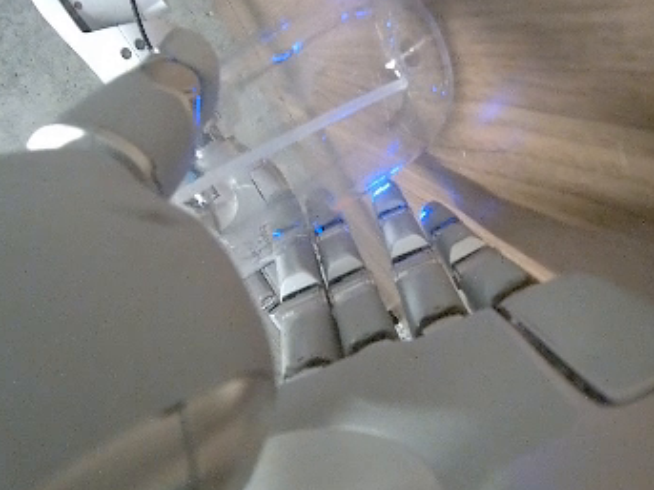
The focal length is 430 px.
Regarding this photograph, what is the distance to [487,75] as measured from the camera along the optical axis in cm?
12.2

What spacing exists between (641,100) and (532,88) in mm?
31

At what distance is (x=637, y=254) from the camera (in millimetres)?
103

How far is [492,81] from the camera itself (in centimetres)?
12.1

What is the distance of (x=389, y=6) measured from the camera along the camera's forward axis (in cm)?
12.5

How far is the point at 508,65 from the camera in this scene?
110 mm

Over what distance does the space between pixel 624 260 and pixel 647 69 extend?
0.05 metres

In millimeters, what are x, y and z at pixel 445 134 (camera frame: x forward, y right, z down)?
(171, 49, -42)

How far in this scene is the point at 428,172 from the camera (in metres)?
0.21

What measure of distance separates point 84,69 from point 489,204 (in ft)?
2.63

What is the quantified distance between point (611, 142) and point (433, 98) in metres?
0.05

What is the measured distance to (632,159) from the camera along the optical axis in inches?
3.47

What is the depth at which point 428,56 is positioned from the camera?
0.12 meters

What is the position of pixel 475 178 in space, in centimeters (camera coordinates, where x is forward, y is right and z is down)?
(16.6, 6.0, -2.5)

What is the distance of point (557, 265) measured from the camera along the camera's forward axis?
0.472ft

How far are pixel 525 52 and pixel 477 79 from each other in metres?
0.03

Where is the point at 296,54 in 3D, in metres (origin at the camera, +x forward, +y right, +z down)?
(0.127, -0.008, -0.052)

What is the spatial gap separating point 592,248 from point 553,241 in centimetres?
1.8
